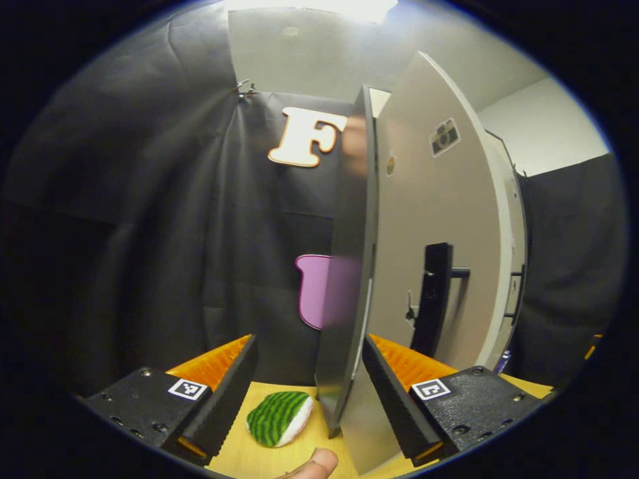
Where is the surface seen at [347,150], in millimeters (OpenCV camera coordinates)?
(81, -282, 545)

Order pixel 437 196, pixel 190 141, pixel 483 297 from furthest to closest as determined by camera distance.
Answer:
pixel 190 141
pixel 437 196
pixel 483 297

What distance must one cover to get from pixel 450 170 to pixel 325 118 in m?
0.69

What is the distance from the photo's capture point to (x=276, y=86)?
759 mm

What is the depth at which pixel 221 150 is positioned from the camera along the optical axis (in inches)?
23.29

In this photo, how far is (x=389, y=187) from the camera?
33.6 cm

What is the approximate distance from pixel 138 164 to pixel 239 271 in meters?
0.45

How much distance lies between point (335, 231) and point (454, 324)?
0.49 meters

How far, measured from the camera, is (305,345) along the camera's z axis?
643mm

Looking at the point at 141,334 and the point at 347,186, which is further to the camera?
the point at 347,186

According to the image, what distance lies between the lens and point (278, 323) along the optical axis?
0.63m

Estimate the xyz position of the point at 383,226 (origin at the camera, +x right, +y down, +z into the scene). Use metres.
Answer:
(0.107, -0.025, 0.345)

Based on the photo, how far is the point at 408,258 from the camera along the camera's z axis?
259 mm

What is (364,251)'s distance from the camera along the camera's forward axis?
1.133 ft

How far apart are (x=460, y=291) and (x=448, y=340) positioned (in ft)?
0.18

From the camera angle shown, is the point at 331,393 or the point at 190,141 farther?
the point at 190,141

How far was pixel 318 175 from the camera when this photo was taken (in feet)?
2.24

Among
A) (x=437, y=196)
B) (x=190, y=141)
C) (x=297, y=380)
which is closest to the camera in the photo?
(x=437, y=196)

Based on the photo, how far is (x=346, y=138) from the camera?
0.58 meters

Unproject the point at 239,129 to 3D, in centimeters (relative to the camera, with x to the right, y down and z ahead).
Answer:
(-28.8, -46.0, 64.3)

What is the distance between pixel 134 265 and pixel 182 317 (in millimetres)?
209

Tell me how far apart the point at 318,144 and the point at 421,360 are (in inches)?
29.85

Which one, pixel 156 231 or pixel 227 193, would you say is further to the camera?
pixel 227 193
